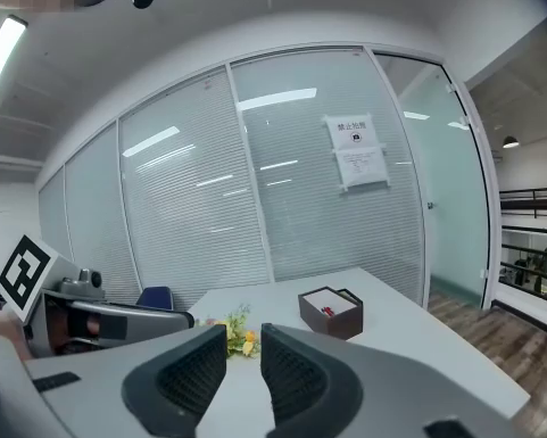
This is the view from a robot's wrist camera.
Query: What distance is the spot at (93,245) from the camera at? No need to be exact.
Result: 1.11 meters
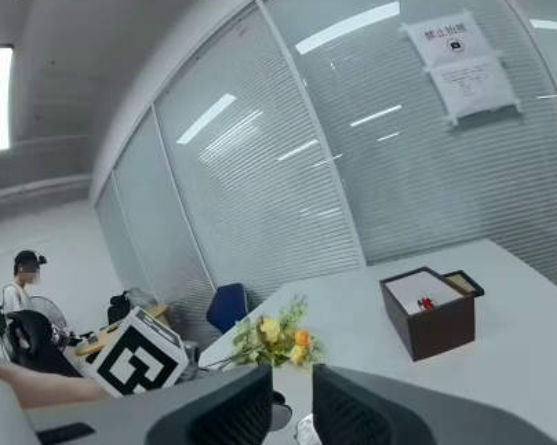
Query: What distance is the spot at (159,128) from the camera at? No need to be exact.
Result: 1.53 meters
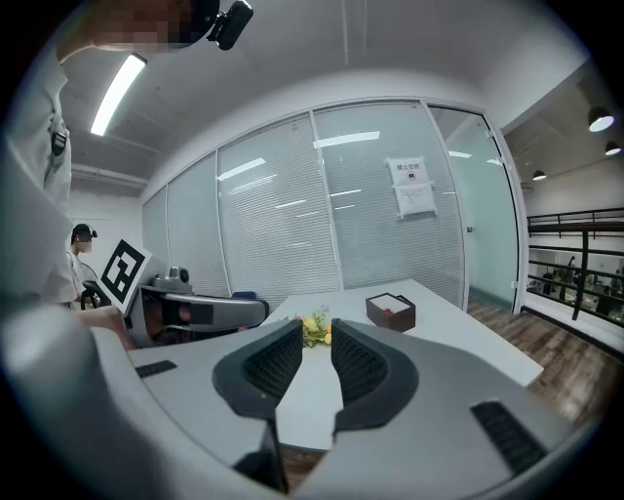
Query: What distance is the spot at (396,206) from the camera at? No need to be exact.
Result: 1.04 meters
